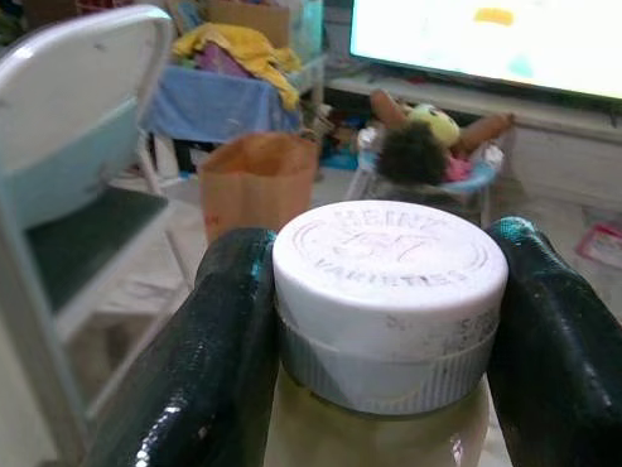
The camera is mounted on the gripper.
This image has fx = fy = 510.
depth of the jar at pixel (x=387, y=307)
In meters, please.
Approximately 0.065 m
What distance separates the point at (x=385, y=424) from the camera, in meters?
Approximately 0.074 m
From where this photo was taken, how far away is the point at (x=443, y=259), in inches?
Approximately 3.0 in
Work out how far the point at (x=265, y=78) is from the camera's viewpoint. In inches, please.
Approximately 59.4 in
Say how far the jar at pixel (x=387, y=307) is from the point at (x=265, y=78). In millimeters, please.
Approximately 1522 mm
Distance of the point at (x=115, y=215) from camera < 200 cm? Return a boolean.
True
